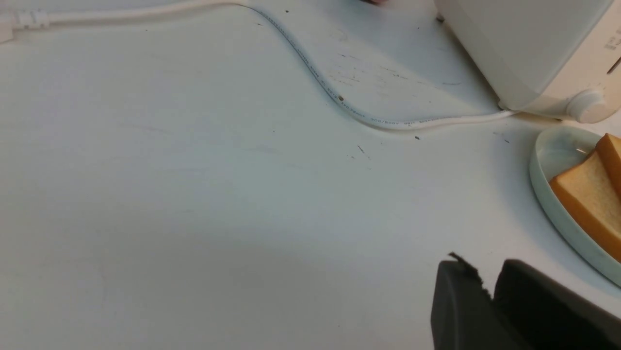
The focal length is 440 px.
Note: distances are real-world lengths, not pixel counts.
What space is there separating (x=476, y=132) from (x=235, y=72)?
0.719ft

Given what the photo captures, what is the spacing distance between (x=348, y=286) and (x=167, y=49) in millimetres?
201

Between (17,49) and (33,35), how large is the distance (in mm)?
17

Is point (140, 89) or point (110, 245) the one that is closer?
point (110, 245)

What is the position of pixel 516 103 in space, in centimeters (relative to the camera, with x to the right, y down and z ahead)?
(18.8, -7.1, 40.6)

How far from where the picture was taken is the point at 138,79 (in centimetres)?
27.1

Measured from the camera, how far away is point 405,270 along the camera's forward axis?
0.25 metres

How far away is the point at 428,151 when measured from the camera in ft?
1.12

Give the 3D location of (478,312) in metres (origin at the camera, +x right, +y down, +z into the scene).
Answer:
(0.034, 0.027, 0.091)

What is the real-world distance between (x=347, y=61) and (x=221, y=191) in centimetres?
20.3

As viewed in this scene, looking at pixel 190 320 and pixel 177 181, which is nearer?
pixel 190 320

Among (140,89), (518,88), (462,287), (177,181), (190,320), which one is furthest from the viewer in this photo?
(518,88)

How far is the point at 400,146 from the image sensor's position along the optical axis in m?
0.33

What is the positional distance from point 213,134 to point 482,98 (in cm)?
29.5

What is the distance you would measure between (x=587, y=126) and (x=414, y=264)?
374 mm

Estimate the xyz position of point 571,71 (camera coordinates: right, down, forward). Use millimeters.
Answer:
(216, -91, 369)

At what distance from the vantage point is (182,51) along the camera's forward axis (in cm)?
30.7

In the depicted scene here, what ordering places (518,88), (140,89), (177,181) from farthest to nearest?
(518,88) > (140,89) > (177,181)

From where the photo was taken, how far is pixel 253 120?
28.8 cm

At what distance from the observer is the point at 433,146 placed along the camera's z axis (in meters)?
0.35

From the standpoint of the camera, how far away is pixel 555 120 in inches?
18.03

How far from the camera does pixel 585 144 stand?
42.4 cm

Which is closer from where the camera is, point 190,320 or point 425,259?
point 190,320
